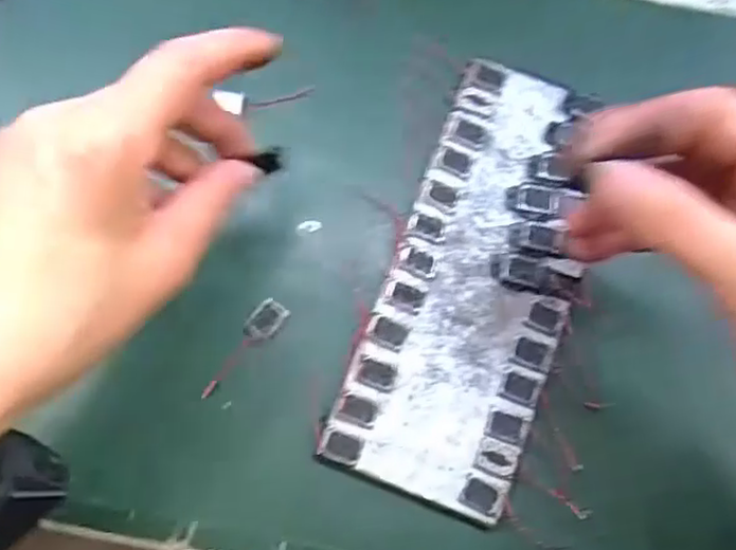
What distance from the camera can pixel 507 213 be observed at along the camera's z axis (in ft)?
1.12

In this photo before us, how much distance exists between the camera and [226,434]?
322mm

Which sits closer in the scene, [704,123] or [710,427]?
[704,123]

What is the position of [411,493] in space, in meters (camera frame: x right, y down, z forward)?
(0.018, 0.092, 0.312)

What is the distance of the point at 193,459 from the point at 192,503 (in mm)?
18

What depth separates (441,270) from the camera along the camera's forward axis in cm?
33.4

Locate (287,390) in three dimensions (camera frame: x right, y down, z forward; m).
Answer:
(-0.035, 0.051, 0.324)

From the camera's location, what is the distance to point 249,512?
0.31 m

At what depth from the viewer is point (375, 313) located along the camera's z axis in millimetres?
327

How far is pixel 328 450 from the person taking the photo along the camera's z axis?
0.31 meters

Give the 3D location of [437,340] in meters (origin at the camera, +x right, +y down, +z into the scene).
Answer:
(0.031, 0.029, 0.327)

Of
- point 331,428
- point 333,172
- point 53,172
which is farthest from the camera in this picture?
point 333,172

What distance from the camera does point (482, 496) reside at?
310mm

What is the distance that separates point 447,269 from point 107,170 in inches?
6.51

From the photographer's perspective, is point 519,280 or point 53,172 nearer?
point 53,172

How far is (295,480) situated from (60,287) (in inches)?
5.65

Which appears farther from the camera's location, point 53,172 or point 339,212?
point 339,212

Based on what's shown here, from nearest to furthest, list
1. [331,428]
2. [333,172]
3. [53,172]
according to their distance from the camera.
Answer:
[53,172], [331,428], [333,172]

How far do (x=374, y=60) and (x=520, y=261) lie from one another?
0.415 ft

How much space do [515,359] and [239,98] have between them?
176 millimetres

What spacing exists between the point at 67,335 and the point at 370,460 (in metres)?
0.14

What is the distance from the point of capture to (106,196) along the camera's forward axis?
21.7 cm

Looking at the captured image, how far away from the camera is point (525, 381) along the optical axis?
0.32m
